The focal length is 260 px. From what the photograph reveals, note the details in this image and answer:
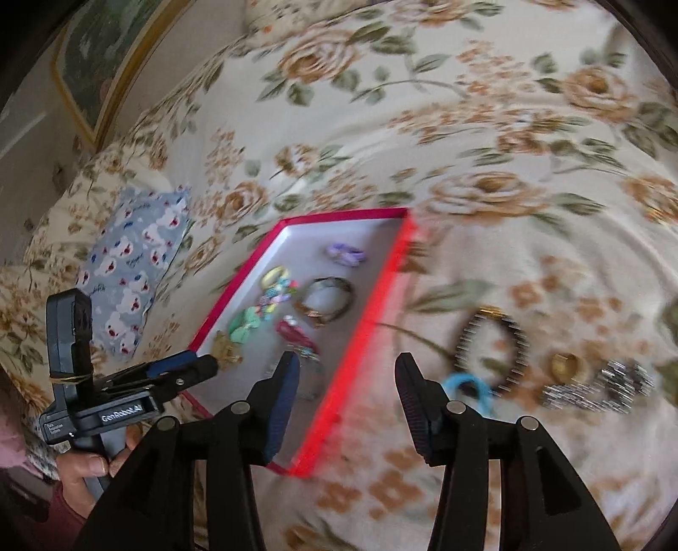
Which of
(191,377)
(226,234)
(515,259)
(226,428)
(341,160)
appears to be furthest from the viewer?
(226,234)

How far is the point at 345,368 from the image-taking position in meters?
0.187

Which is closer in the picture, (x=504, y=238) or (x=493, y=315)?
(x=493, y=315)

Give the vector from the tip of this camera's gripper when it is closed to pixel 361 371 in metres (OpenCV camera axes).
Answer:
(0.013, 0.029, 0.076)

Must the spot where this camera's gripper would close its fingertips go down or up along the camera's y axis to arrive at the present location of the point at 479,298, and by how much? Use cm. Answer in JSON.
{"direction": "up", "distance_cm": 3.0}

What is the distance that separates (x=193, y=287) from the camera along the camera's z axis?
481mm

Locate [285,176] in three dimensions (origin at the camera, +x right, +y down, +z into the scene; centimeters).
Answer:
(-13.2, -25.3, 53.2)

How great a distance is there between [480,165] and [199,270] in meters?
0.576

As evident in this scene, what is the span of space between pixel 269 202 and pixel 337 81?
0.300 meters

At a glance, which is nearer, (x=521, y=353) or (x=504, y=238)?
(x=521, y=353)

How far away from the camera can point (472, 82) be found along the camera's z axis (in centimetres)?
32.2

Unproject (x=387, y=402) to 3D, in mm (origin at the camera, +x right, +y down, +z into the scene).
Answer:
(31, 82, 176)

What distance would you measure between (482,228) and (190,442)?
0.281m

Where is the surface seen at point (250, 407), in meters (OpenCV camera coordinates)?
(-0.031, 0.039, 0.076)

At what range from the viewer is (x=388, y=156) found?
0.424 m

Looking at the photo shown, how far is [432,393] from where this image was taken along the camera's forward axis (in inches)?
3.34

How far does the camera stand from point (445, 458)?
6.4 centimetres

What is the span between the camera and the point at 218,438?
60mm

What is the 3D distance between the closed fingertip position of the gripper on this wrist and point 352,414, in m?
0.077

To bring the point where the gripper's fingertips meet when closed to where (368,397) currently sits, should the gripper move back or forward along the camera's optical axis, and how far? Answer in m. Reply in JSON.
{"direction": "forward", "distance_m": 0.056}

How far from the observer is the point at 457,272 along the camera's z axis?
0.738 ft

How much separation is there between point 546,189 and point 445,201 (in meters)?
0.133

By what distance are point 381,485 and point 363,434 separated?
0.042 meters

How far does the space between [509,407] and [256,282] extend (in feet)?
1.110

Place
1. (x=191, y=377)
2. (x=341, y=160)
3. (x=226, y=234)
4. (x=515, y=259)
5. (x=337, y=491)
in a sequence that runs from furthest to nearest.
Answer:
(x=226, y=234), (x=341, y=160), (x=515, y=259), (x=191, y=377), (x=337, y=491)

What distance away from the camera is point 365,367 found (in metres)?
0.206

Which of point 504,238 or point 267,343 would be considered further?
point 267,343
